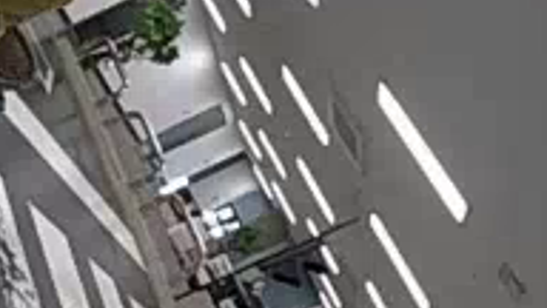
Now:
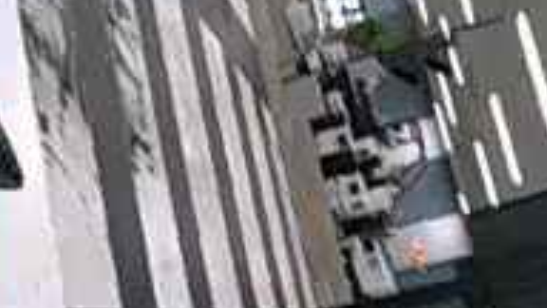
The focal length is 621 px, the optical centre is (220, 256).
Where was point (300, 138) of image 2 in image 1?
out of view
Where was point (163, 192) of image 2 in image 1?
out of view
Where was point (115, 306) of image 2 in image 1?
out of view
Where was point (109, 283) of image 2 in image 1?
out of view
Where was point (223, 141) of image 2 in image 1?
out of view
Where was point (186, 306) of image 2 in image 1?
out of view
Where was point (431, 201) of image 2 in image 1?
out of view
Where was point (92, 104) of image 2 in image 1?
out of view
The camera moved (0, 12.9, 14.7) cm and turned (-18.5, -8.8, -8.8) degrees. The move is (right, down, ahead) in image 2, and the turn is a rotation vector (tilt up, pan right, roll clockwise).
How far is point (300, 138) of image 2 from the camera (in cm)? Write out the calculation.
Same point in image 1: out of view, so can't triangulate
Estimated depth ≈ 773.9 cm
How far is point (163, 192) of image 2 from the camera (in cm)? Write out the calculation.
Same point in image 1: out of view, so can't triangulate
Estimated depth ≈ 299.1 cm
